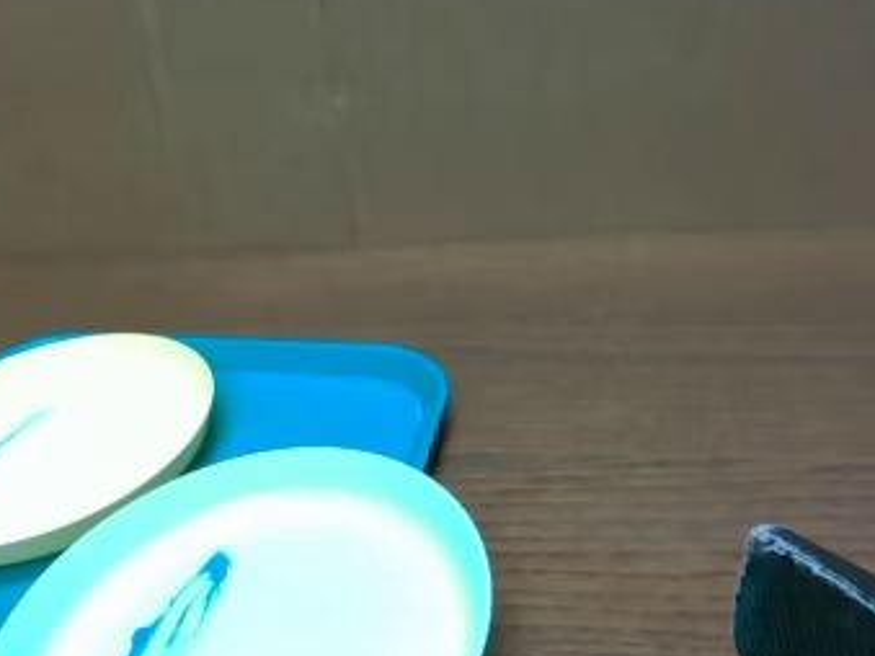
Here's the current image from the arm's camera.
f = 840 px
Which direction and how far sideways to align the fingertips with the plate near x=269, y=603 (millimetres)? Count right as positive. -26
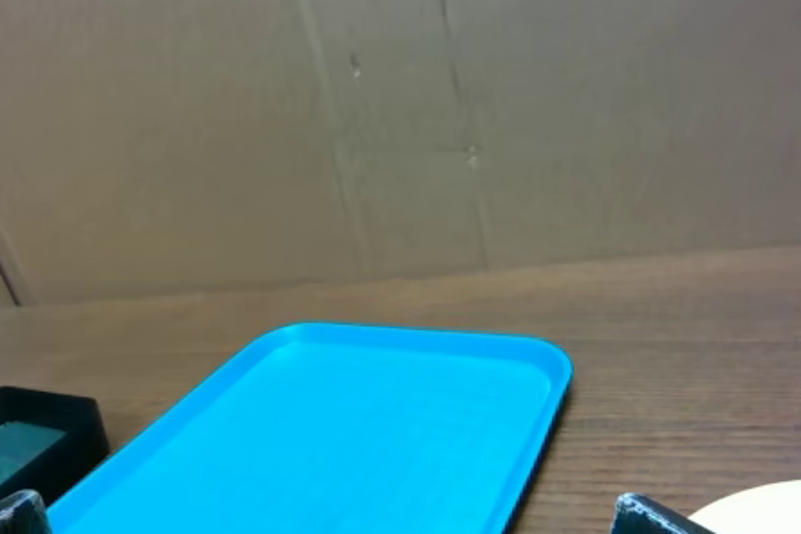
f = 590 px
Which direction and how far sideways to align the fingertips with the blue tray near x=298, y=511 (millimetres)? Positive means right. -19
